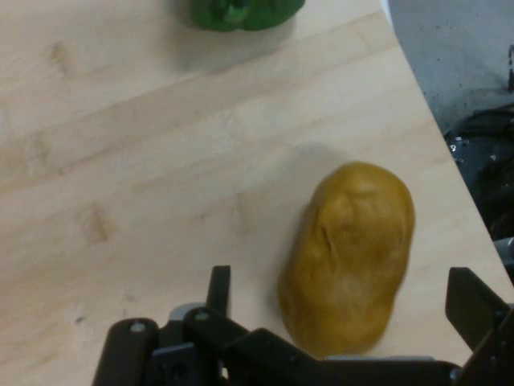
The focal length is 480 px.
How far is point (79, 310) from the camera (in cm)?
26.0
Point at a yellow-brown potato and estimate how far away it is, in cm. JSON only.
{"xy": [341, 277], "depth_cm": 20.9}
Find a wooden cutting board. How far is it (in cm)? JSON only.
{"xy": [169, 148], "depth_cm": 27.7}
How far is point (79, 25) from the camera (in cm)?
29.2
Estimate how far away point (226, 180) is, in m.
0.28
